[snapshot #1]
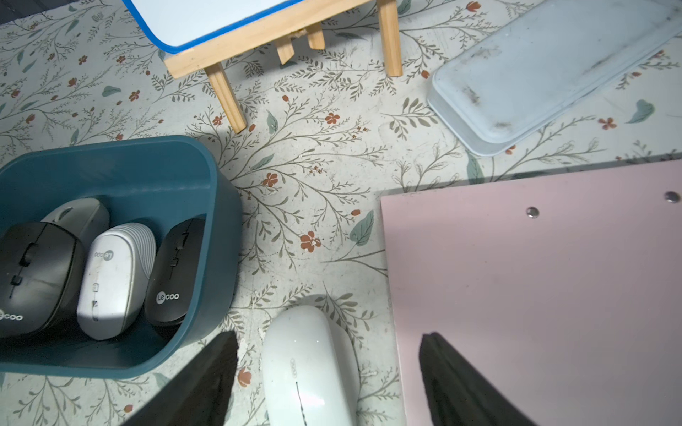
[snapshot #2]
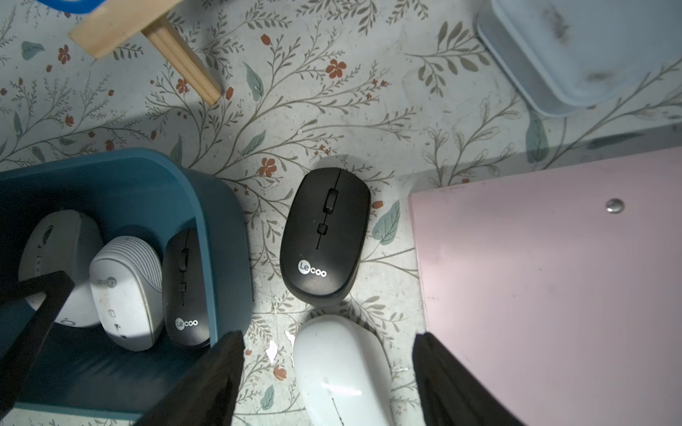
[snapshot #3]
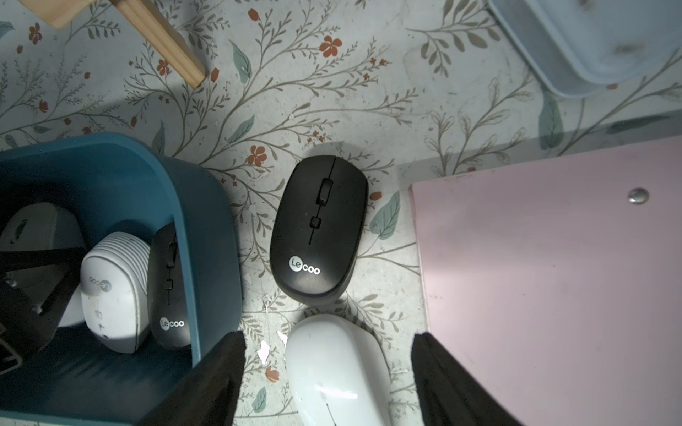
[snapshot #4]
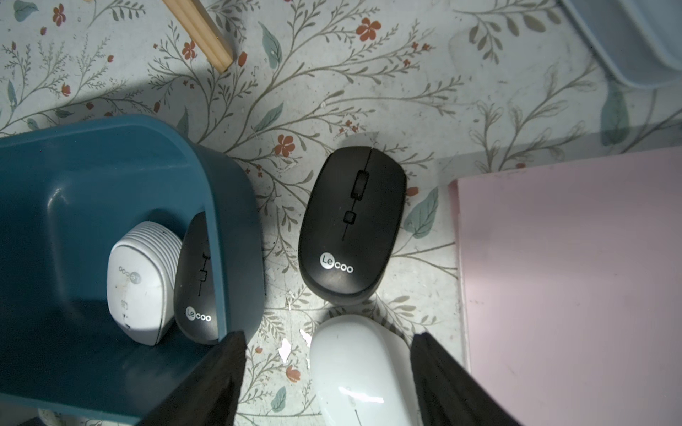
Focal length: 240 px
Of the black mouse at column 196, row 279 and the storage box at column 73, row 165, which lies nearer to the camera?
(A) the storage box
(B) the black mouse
B
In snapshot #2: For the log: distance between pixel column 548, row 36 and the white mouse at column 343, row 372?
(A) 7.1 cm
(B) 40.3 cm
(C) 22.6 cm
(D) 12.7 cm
C
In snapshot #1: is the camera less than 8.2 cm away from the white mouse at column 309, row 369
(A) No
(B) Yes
A
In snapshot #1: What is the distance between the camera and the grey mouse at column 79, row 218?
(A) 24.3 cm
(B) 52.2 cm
A
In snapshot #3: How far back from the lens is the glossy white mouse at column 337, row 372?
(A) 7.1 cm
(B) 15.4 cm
B
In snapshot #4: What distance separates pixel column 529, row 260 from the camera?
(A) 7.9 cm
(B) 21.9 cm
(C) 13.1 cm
C
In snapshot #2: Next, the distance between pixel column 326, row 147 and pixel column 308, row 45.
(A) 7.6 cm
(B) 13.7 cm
A
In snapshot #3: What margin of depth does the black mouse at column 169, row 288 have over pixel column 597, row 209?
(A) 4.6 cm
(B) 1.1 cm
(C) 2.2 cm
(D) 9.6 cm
A
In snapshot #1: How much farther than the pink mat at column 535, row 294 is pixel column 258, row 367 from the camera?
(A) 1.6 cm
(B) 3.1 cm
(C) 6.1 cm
B
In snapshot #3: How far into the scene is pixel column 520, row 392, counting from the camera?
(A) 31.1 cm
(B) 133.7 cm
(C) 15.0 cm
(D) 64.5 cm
C
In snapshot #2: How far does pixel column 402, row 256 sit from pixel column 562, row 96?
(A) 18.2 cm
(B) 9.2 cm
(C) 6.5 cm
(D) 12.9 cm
D
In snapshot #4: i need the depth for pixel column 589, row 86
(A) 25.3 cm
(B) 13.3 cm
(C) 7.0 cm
B
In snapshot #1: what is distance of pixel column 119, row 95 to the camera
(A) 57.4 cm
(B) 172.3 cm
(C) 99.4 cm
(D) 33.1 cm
D
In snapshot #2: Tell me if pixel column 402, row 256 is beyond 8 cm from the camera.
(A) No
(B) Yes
B
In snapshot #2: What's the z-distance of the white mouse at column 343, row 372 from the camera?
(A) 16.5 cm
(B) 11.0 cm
A
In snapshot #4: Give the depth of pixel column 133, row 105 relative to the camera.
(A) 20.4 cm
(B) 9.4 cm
A
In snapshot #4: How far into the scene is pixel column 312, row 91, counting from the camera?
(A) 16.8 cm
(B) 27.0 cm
A
